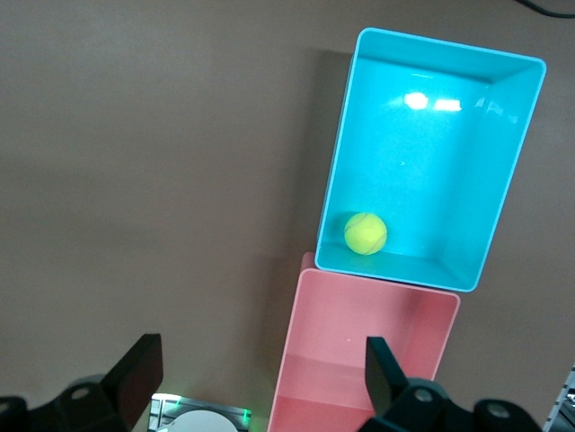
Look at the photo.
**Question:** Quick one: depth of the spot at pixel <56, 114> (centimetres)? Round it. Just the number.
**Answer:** 54

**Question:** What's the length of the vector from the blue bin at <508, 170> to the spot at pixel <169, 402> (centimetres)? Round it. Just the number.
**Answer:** 71

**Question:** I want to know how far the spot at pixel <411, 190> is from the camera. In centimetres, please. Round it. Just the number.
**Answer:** 57

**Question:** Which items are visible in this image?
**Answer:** Blue bin, pink bin, tennis ball, black gripper parts, round white object, dark cable

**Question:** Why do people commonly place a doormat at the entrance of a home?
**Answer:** A doormat helps remove dirt and moisture from shoes before people step inside.

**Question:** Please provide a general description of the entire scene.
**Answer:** A blue rectangular bin holding a yellow-green tennis ball sits beside an empty-looking pink bin on a plain grey-brown surface. Black gripper parts extend into the view from the bottom edge, and a round white object is partly visible between them.

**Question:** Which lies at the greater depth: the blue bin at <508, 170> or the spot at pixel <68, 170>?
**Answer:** spot at pixel <68, 170>

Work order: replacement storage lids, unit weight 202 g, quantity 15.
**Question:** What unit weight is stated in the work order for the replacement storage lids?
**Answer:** 202 g

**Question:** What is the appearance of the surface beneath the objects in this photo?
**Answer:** The objects rest on a plain, smooth, grey-brown surface.

